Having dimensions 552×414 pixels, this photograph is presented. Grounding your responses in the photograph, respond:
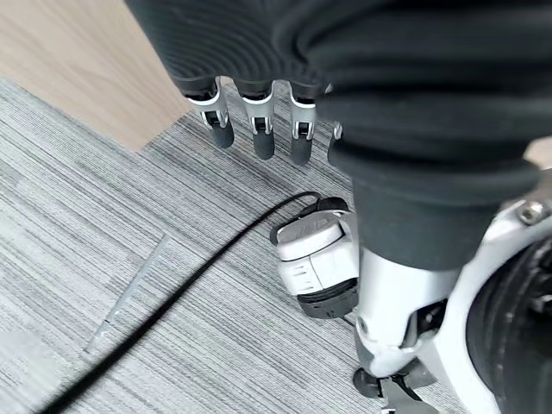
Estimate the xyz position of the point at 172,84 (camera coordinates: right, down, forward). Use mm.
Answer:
(-201, -253, 502)

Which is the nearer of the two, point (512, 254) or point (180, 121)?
point (512, 254)

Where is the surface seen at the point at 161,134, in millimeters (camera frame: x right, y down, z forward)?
(-280, -203, 635)

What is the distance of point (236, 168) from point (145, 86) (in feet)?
0.76

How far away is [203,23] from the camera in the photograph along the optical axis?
6.3 centimetres

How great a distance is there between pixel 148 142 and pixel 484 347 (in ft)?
2.27

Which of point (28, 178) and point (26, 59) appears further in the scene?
point (28, 178)

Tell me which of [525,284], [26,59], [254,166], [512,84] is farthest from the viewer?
[254,166]

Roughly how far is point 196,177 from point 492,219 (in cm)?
61.9

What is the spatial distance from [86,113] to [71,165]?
0.903 feet

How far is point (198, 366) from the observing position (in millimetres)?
589

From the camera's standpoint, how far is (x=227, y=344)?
59.2 centimetres

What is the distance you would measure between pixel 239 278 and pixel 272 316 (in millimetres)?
110

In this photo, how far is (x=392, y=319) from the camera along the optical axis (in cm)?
14.8

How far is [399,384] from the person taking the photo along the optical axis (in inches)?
18.42

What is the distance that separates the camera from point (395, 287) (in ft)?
0.43

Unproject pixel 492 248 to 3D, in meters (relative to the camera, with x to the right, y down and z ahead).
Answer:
(0.118, 0.015, 0.153)

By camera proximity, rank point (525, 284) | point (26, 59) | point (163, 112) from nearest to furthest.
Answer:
point (525, 284)
point (26, 59)
point (163, 112)

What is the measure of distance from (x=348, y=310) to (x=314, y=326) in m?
0.31

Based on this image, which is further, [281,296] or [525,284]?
[281,296]

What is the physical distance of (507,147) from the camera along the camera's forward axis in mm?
50

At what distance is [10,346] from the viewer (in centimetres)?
60.2

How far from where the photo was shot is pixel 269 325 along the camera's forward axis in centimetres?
59.4
